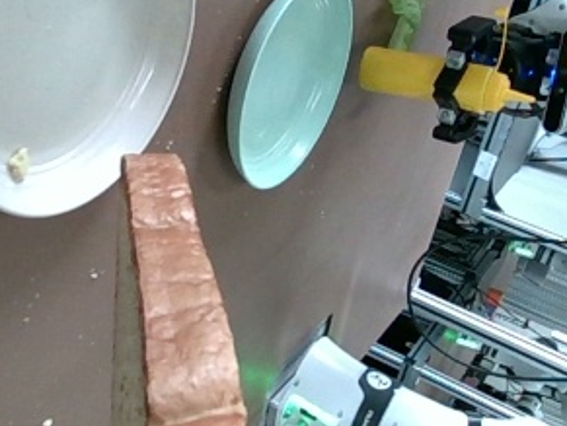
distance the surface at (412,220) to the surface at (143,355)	53.9 inches
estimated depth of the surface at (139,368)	6.2 inches
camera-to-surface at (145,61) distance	19.7 inches
